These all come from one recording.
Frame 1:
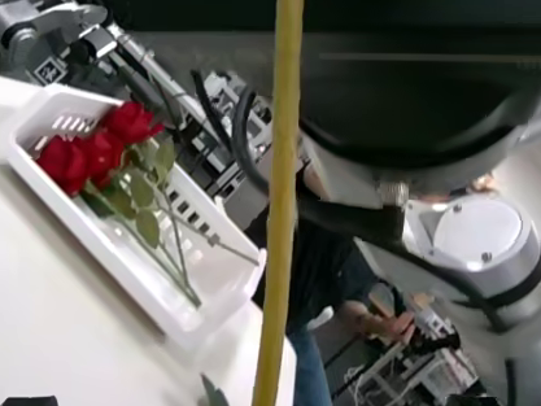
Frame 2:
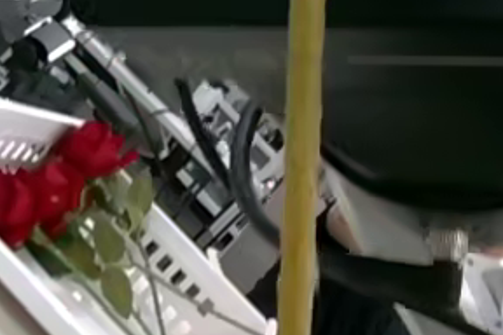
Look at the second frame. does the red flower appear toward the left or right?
left
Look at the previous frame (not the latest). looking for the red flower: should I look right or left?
left
